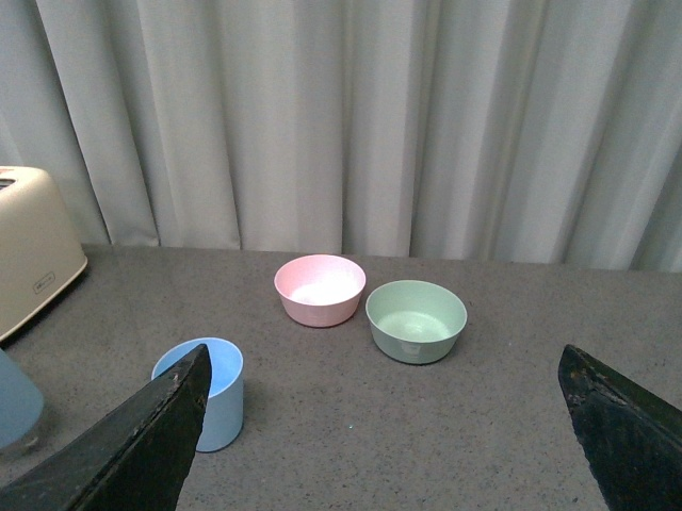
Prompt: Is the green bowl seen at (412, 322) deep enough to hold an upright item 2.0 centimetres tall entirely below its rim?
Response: yes

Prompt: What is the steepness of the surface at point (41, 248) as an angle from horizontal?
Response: around 88 degrees

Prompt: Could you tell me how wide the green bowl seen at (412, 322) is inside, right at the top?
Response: around 11.2 centimetres

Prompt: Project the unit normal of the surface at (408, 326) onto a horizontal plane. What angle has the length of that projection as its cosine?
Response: around 84 degrees

